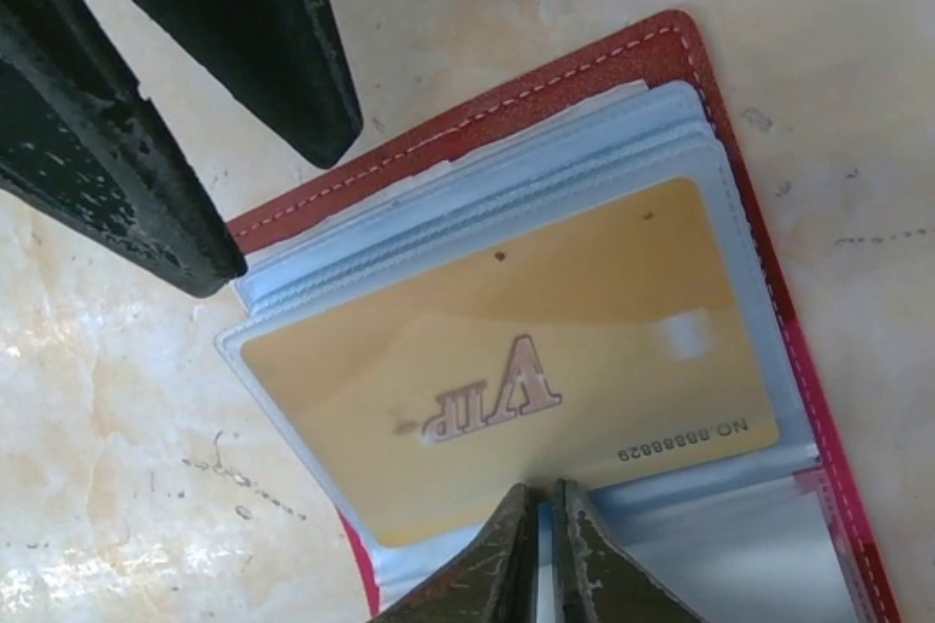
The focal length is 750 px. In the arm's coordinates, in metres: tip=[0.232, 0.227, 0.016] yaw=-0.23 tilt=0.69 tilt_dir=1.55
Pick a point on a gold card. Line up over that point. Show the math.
Gold card: at (542, 363)
Going straight down, the gripper lands at: (551, 487)
Offset right in the picture ≈ 0.000 m
Offset up in the picture ≈ 0.029 m
Picture right, in the arm's axes = (cos(yaw), sin(yaw)) = (cos(-0.23), sin(-0.23)) = (0.974, -0.228)
Picture up, in the arm's axes = (-sin(yaw), cos(yaw)) = (0.228, 0.974)
Move = offset right × picture right + offset up × picture up = 0.000 × (0.974, -0.228) + 0.029 × (0.228, 0.974) = (0.007, 0.028) m
Goal = tip + move = (0.232, 0.227) + (0.007, 0.028) = (0.239, 0.255) m
Distance to move = √(0.007² + 0.028²) = 0.029 m
Lined up before the move (within 0.02 m)? 0.029 ≥ 0.02, so no
